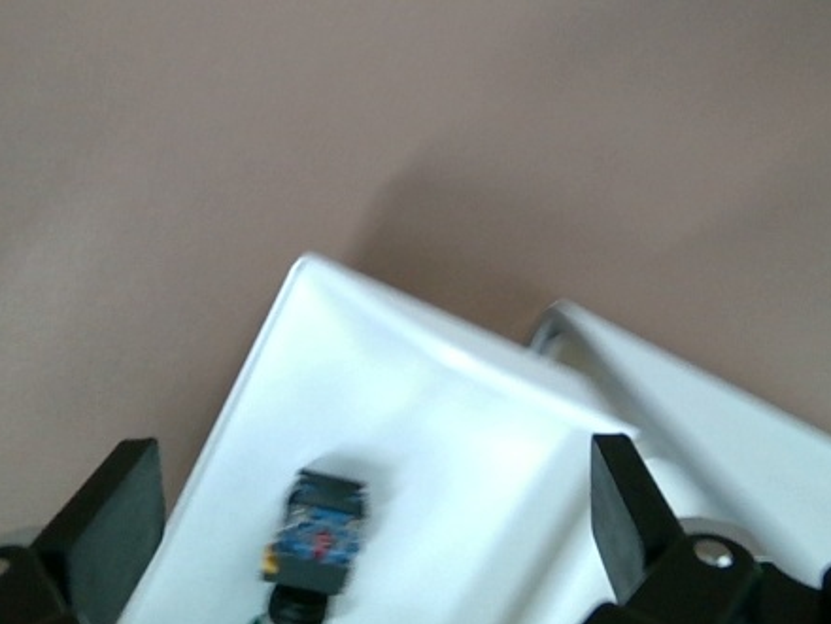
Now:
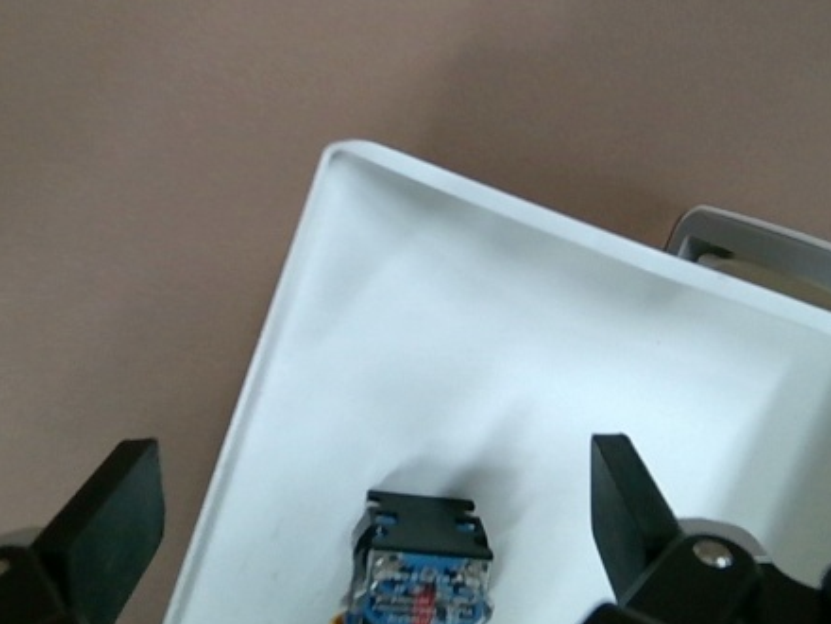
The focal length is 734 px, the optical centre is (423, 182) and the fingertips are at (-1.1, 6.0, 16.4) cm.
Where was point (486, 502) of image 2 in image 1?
[373, 484]
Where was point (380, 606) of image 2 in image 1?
[297, 537]
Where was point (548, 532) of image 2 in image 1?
[413, 506]
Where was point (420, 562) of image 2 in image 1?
[325, 514]
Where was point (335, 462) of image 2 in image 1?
[281, 449]
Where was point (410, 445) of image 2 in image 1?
[330, 444]
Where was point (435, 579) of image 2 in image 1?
[332, 525]
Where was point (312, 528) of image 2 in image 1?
[261, 487]
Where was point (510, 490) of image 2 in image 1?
[390, 479]
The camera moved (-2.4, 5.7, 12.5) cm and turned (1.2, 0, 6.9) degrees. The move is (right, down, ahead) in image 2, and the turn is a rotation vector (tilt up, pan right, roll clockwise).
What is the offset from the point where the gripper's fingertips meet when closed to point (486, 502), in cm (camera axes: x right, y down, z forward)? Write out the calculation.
Same point in image 1: (373, 484)
Lens distortion: small
Corrected for the turn = (373, 484) rotated by (-1.2, 0, -6.9) degrees = (410, 506)
Disparity in x = 410 - 486 = -76 px
Pixels from centre = 410 - 423 = -13 px
Depth = (focal length * move right - pixels from centre * move ahead) / disparity = (734 * (-2.4) - (-13) * 12.5) / (-76) = (-1761.6 - (-162.5)) / (-76) = -1599.1 / (-76) = 21.0 cm
Right of the camera = (x - centre x) * depth / focal length = (486 - 423) * 21.0 / 734 = 1.8 cm
Down from the camera = (y - centre y) * depth / focal length = (502 - 182) * 21.0 / 734 = 9.2 cm
Offset = (right, down, depth) - fingertips = (1.8, 9.2, 21.0) - (-1.1, 6.0, 16.4) = (2.9, 3.2, 4.6) cm
Would closing now pinch that exact spot? no
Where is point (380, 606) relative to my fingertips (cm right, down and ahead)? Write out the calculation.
Same point in image 1: (297, 537)
Lens distortion: small
Corrected for the turn = (297, 537) rotated by (-1.2, 0, -6.9) degrees = (341, 569)
Disparity in x = 341 - 380 = -39 px
Pixels from centre = 341 - 423 = -82 px
Depth = (focal length * move right - pixels from centre * move ahead) / disparity = (734 * (-2.4) - (-82) * 12.5) / (-39) = (-1761.6 - (-1025)) / (-39) = -736.6 / (-39) = 18.9 cm
Right of the camera = (x - centre x) * depth / focal length = (380 - 423) * 18.9 / 734 = -1.1 cm
Down from the camera = (y - centre y) * depth / focal length = (606 - 182) * 18.9 / 734 = 10.9 cm
Offset = (right, down, depth) - fingertips = (-1.1, 10.9, 18.9) - (-1.1, 6.0, 16.4) = (0.0, 4.9, 2.5) cm
Would closing now pinch that exact spot? no
